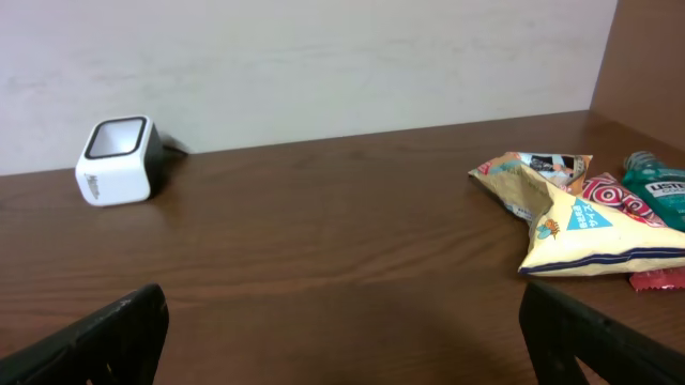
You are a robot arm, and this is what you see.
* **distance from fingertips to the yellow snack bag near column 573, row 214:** 27 cm
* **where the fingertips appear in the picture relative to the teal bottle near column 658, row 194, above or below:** below
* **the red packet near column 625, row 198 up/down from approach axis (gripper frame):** 8 cm down
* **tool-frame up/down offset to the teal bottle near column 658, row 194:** 8 cm down
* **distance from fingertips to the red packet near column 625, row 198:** 39 cm
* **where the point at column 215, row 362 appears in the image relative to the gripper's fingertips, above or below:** below
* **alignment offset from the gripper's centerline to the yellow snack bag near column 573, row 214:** 19 cm to the right / 6 cm down
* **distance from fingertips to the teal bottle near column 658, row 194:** 43 cm
